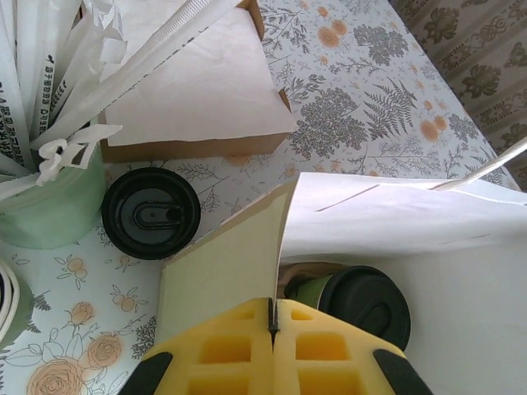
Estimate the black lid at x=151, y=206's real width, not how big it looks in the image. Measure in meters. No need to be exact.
Looks like 0.09 meters.
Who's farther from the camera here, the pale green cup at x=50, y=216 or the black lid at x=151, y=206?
The more distant is the black lid.
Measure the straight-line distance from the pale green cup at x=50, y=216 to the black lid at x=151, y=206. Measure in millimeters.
Roughly 116 millimeters in a straight line.
